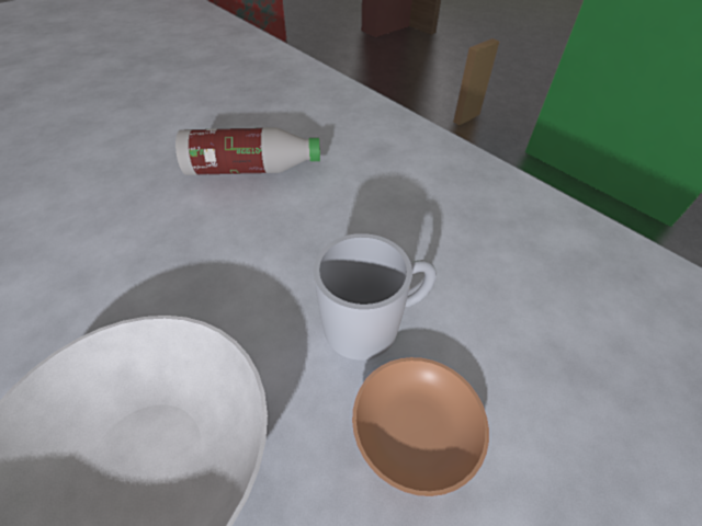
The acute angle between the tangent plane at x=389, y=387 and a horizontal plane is 37 degrees.
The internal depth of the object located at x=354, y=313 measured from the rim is 81 mm.
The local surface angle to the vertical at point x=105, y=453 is 90 degrees.
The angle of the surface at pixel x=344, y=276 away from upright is 3 degrees.
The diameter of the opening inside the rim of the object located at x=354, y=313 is 68 mm.
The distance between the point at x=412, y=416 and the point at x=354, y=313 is 100 mm.
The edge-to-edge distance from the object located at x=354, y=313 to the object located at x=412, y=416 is 16 mm.
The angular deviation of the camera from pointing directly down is 41 degrees.
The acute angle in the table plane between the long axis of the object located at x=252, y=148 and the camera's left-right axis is 3 degrees.
